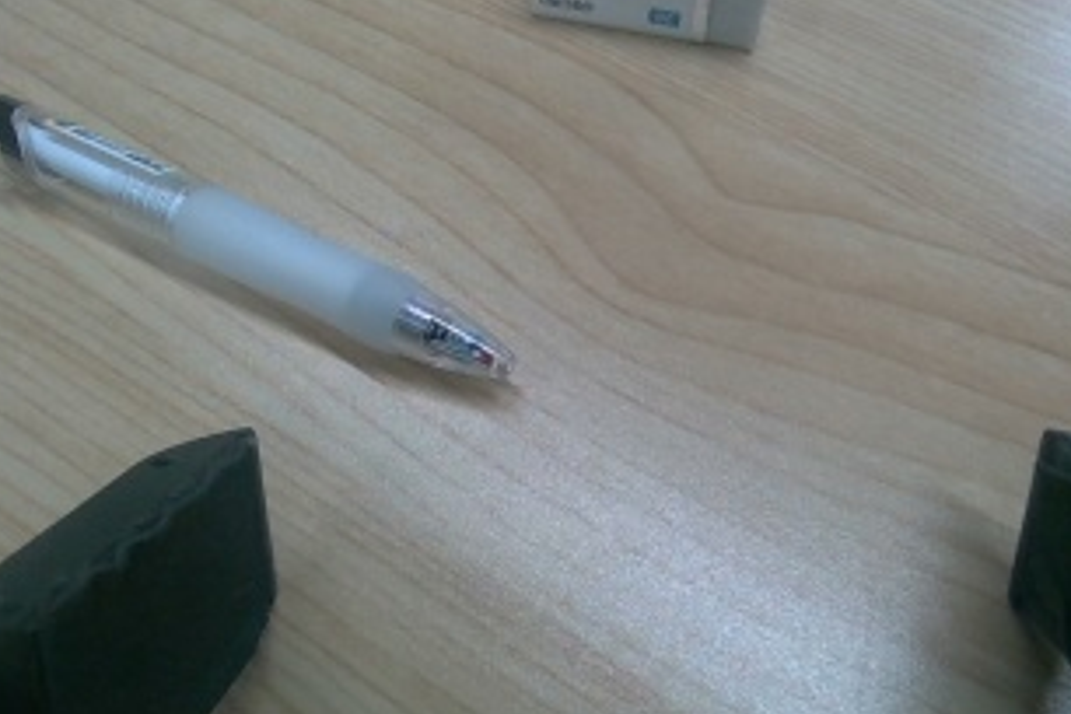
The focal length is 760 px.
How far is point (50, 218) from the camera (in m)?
0.124
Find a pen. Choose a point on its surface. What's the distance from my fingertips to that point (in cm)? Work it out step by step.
Where the fingertips would meet: at (632, 470), depth ≈ 11.2 cm
Pen: at (232, 236), depth ≈ 11.1 cm
Ahead = object depth − fingertip depth = 11.1 − 11.2 = -0.1 cm
Right of the fingertips ≈ -5.8 cm
Down from the fingertips ≈ -3.4 cm
Total distance = √(ahead² + right² + down²) = √((-0.1)² + (-5.8)² + (-3.4)²) = 6.7 cm
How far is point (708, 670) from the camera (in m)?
0.092
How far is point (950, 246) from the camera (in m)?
0.120
